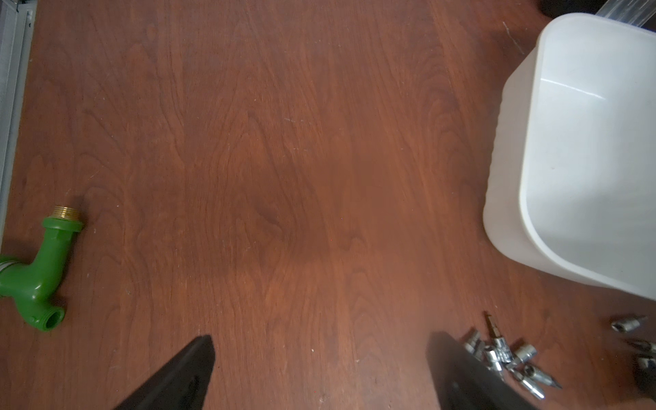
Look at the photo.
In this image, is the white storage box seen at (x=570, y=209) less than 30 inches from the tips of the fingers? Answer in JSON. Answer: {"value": true}
